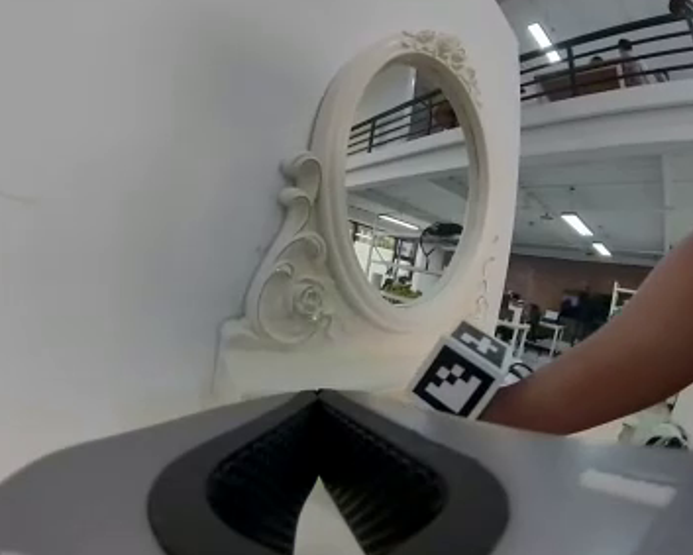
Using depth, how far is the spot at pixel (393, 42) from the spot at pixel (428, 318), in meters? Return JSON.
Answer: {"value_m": 0.603}
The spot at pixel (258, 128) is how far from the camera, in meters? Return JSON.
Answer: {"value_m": 0.429}
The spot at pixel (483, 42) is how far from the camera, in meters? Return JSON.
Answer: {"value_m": 0.763}
